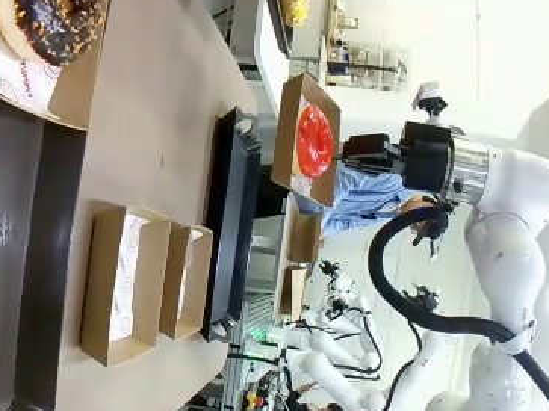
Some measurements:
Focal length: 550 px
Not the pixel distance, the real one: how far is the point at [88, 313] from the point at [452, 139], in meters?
0.495 meters

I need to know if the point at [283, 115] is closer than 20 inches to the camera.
No

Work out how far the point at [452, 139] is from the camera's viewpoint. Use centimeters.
69.1 centimeters

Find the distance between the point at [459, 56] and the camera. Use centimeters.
474.8 centimeters

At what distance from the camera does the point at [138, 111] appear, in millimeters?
576 millimeters

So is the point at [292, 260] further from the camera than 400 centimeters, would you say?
No

